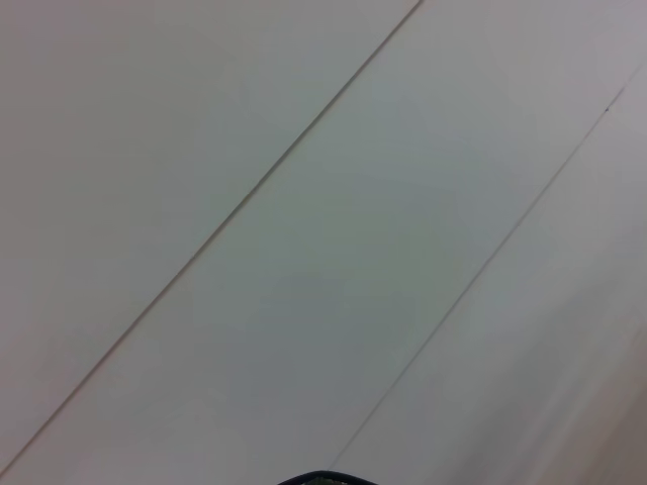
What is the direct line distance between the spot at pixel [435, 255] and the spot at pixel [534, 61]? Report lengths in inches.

8.9 in.

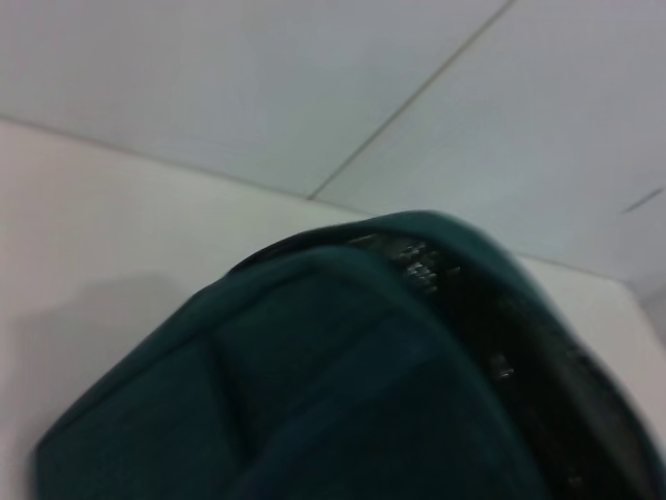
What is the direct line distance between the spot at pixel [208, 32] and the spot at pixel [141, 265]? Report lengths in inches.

5.4 in.

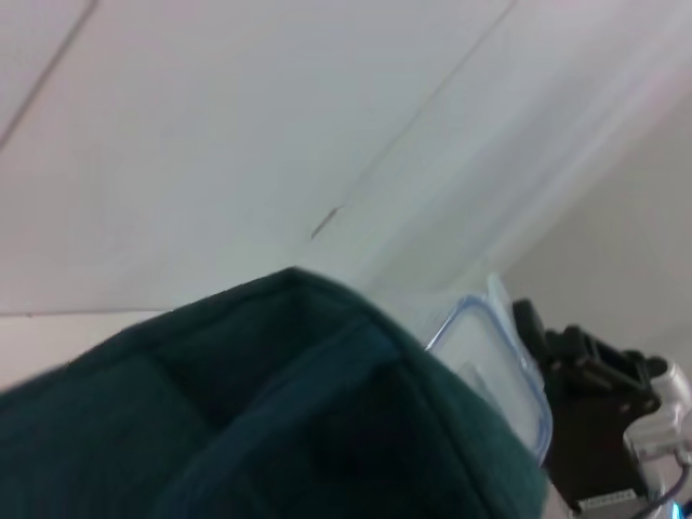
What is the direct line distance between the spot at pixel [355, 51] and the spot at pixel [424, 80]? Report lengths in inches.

4.7 in.

